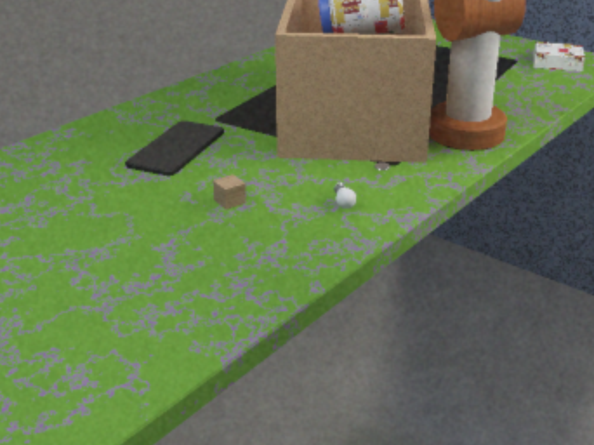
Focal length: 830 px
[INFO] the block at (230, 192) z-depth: 98.1 centimeters.
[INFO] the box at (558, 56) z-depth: 140.4 centimeters.
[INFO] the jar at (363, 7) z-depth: 115.1 centimeters.
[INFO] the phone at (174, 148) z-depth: 112.0 centimeters.
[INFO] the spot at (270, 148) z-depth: 113.9 centimeters.
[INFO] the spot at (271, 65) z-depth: 143.8 centimeters.
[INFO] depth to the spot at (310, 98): 106.5 centimeters.
